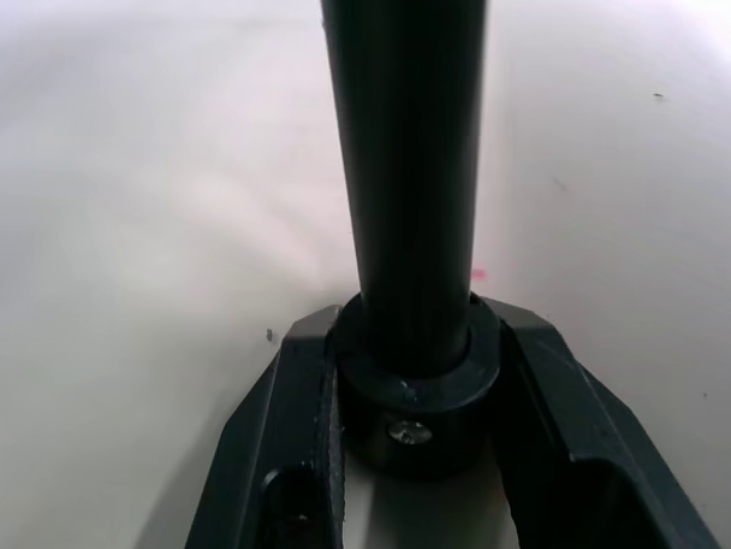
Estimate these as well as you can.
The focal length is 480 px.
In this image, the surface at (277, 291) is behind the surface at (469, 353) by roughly four centimetres.
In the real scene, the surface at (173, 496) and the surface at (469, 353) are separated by six centimetres, point to point.
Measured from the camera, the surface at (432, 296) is six centimetres away.
